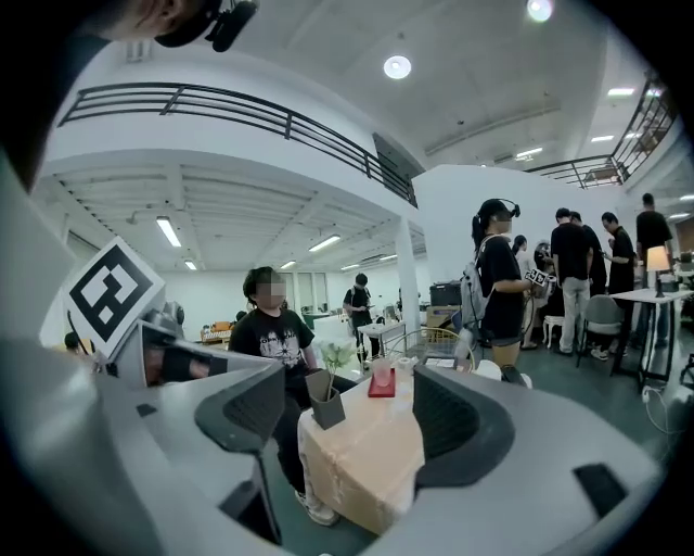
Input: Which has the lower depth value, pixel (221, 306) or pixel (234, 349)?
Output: Pixel (234, 349)
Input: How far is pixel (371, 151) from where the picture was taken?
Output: 292cm
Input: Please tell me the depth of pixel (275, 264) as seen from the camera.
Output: 529cm
